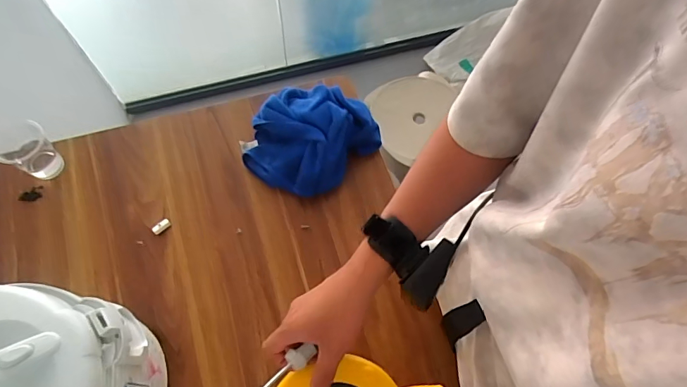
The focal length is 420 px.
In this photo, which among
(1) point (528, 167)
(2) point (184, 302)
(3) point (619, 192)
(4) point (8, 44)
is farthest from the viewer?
(4) point (8, 44)

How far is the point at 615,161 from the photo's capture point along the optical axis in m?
0.222

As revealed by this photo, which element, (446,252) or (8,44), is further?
(8,44)

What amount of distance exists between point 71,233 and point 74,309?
0.289 meters

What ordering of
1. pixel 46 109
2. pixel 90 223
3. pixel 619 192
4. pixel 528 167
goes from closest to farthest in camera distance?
pixel 619 192
pixel 528 167
pixel 90 223
pixel 46 109

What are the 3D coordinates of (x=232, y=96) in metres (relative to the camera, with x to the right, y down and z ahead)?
(-0.433, -0.373, 1.660)

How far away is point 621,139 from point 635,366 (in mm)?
125

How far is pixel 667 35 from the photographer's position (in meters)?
0.207

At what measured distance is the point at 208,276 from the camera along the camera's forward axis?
599mm

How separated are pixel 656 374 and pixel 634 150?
0.118 meters

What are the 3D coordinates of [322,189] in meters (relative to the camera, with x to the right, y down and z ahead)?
(-0.033, -0.004, 0.647)

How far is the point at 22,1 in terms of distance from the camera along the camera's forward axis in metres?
1.225

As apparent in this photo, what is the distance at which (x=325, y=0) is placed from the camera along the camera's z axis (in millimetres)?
1453

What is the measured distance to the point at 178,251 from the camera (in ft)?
2.008

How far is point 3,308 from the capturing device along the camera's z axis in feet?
1.216

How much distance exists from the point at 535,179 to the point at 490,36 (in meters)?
1.490

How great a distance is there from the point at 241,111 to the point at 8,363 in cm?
49.1

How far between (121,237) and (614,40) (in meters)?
0.639

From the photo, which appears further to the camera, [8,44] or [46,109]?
[46,109]

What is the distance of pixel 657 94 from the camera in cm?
20.7

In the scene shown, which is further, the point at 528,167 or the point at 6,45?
the point at 6,45

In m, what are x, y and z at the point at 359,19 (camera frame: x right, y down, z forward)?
(0.057, -0.636, 1.572)

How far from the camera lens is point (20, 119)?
1.408 meters
